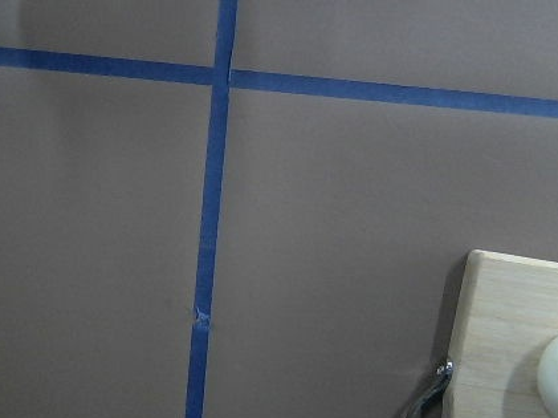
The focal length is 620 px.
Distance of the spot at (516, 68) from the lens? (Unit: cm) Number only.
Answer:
34.5
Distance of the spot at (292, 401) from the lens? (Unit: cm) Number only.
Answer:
35.0
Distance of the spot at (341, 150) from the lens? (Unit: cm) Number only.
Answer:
34.3
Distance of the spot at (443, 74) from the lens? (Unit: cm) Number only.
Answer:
34.3
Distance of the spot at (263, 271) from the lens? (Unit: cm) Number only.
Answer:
34.5
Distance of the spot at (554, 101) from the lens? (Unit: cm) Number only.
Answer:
34.7
